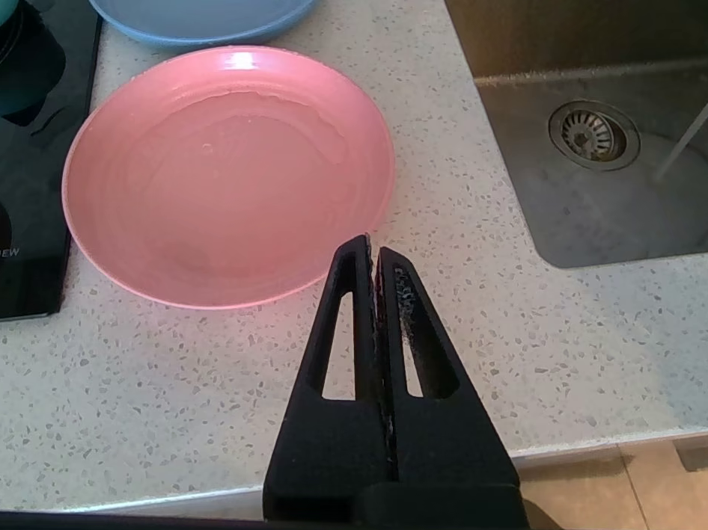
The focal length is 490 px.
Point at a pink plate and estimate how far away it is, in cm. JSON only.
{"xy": [227, 176], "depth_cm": 33.3}
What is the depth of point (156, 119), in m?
0.35
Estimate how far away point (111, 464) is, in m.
0.25
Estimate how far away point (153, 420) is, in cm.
26.0
